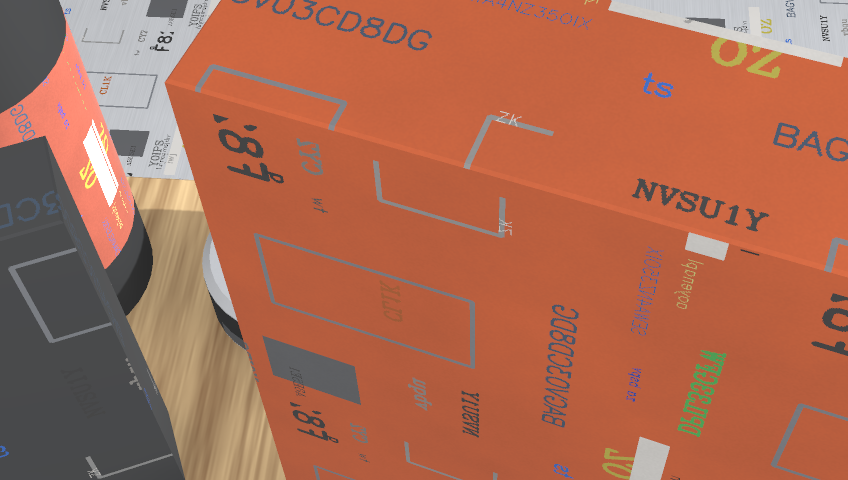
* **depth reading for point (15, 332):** 40.7 cm
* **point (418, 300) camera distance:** 31.7 cm
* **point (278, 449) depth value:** 43.9 cm
